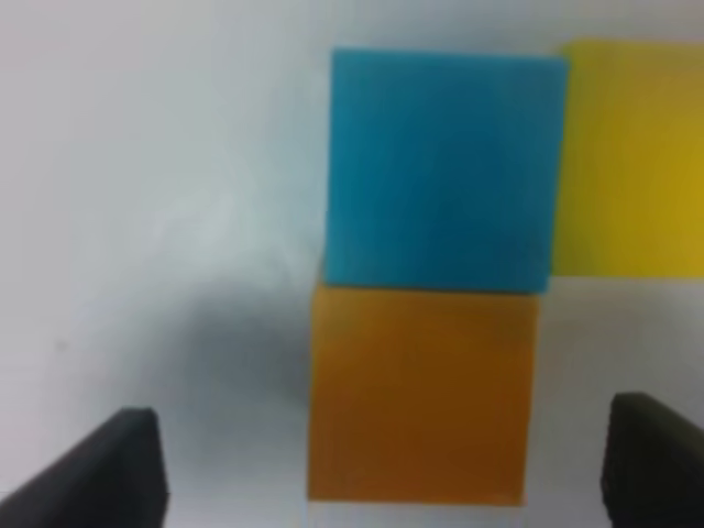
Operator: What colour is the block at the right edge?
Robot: The block at the right edge is yellow.
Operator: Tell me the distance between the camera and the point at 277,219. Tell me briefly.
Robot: 16 cm from the camera.
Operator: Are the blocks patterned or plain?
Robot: Plain, with no pattern
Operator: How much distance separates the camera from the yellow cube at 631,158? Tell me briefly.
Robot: Depth: 12 cm.
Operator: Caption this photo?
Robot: Blue, orange and yellow blocks sit close together on a pale surface between dark gripper fingers.
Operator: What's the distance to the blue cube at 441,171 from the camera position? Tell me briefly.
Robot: 11 cm.
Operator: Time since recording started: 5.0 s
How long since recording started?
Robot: 5.0 s
